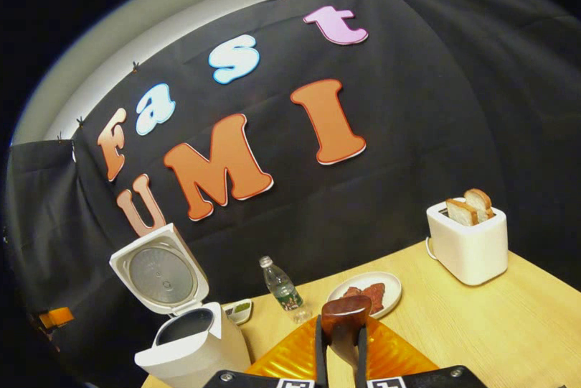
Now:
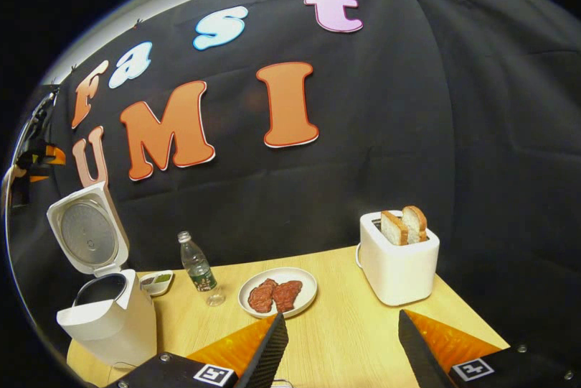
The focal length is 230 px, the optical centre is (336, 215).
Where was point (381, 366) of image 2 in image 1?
[481, 341]
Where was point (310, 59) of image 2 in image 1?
[335, 75]
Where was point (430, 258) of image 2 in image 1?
[500, 232]
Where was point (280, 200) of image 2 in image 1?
[346, 211]
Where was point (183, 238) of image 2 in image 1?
[265, 262]
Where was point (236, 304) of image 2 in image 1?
hidden
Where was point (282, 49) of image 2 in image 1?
[306, 70]
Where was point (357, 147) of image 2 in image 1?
[404, 149]
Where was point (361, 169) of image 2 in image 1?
[412, 168]
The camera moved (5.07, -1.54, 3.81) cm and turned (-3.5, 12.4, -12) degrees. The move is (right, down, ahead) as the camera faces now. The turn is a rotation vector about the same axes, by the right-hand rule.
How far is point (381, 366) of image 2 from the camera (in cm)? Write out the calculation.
Match in image 1: (481, 341)
Lens distortion: too large to triangulate
Estimated depth ≈ 29.0 cm
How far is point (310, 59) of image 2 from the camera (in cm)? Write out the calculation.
Match in image 1: (335, 75)
Lens distortion: too large to triangulate
Estimated depth ≈ 52.7 cm
